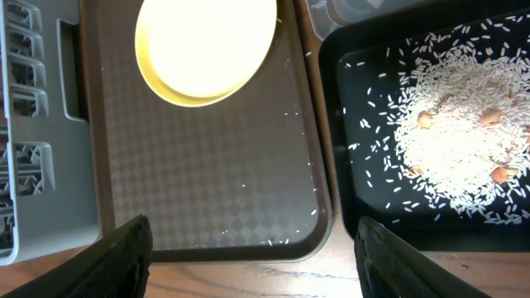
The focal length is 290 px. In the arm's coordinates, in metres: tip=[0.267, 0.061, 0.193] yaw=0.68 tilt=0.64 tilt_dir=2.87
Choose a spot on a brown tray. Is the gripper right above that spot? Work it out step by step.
Brown tray: at (213, 168)
Where the gripper would land: (334, 188)
Offset right in the picture: about -0.133 m
Offset up in the picture: about 0.017 m
Picture right, in the arm's axes = (cos(yaw), sin(yaw)) = (cos(0.68), sin(0.68)) = (0.778, 0.629)
Picture up, in the arm's axes = (-sin(yaw), cos(yaw)) = (-0.629, 0.778)
Move = offset right * picture right + offset up * picture up = -0.133 * (0.778, 0.629) + 0.017 * (-0.629, 0.778) = (-0.114, -0.070) m
Target = tip + move = (0.267, 0.061) + (-0.114, -0.070) = (0.153, -0.009) m
Length of the move = sqrt((-0.114)^2 + (-0.070)^2) = 0.134 m
Lined up (within 0.02 m)? 0.134 >= 0.02, so no
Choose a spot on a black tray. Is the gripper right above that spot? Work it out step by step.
Black tray: at (358, 42)
Where the gripper would land: (334, 188)
Offset right in the picture: about 0.026 m
Offset up in the picture: about 0.134 m
Picture right, in the arm's axes = (cos(yaw), sin(yaw)) = (cos(0.68), sin(0.68)) = (0.778, 0.629)
Picture up, in the arm's axes = (-sin(yaw), cos(yaw)) = (-0.629, 0.778)
Move = offset right * picture right + offset up * picture up = 0.026 * (0.778, 0.629) + 0.134 * (-0.629, 0.778) = (-0.064, 0.121) m
Target = tip + move = (0.267, 0.061) + (-0.064, 0.121) = (0.203, 0.182) m
Length of the move = sqrt((-0.064)^2 + 0.121^2) = 0.137 m
Lined up (within 0.02 m)? 0.137 >= 0.02, so no
